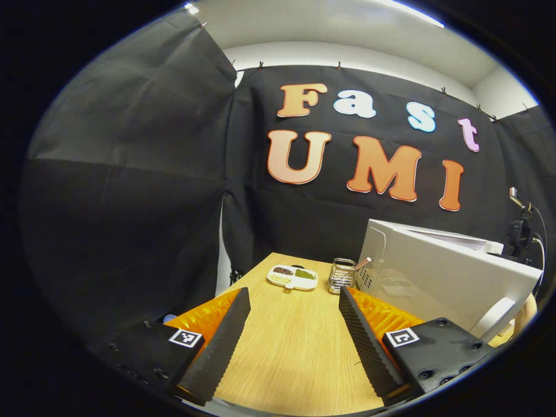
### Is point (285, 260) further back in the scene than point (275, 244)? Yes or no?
no

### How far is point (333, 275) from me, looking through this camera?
approx. 520 mm

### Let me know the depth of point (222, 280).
approx. 1105 mm

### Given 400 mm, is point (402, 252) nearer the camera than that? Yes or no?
yes

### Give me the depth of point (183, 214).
approx. 703 mm

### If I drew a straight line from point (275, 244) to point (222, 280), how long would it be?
approx. 507 mm

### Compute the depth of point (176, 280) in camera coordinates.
approx. 693 mm

